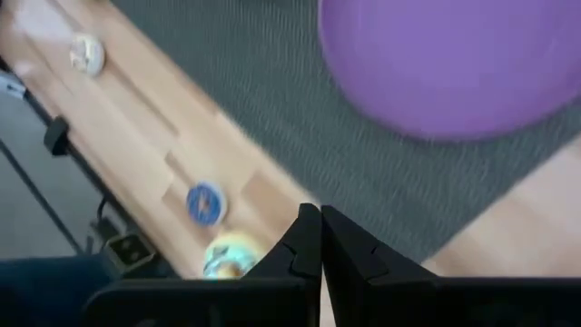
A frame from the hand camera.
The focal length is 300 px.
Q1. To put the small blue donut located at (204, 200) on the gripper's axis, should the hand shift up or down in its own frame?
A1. down

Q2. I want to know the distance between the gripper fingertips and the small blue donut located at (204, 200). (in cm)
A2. 23 cm

